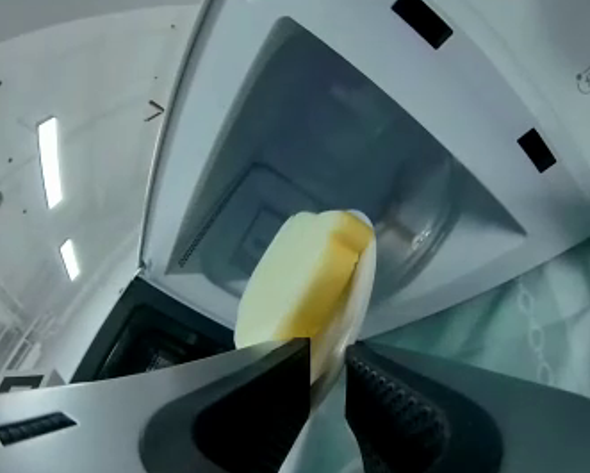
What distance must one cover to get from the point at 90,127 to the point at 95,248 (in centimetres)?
213.5

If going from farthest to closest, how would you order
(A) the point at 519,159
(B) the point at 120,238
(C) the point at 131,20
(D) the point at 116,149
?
(B) the point at 120,238 > (D) the point at 116,149 > (C) the point at 131,20 > (A) the point at 519,159

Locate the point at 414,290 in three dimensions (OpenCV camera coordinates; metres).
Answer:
(0.095, 0.045, 0.202)

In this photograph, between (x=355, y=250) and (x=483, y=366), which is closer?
(x=355, y=250)

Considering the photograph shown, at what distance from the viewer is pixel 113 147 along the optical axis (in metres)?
3.589

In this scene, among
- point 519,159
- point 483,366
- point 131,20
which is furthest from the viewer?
point 131,20

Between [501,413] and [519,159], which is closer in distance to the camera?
[501,413]

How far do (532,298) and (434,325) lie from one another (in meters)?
0.087

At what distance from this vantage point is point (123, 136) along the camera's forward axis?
3.668 metres

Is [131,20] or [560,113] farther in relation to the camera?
[131,20]

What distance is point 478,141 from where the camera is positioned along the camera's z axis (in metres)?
0.094

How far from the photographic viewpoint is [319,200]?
1.558 ft

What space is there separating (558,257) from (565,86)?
13.2 cm

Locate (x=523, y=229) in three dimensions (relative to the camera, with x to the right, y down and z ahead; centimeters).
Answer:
(12.8, -0.1, 12.0)

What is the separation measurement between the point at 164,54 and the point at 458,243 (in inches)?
180.58

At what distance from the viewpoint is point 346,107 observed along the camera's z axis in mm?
344

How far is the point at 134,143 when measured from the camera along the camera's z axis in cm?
397.7

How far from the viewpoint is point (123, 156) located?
3.925 meters

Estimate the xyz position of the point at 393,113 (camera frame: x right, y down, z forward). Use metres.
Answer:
(0.133, -0.170, 0.330)

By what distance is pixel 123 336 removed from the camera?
0.260m

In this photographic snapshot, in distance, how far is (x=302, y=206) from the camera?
0.465 m

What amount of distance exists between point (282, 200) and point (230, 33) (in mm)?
367

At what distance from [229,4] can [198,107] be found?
50mm
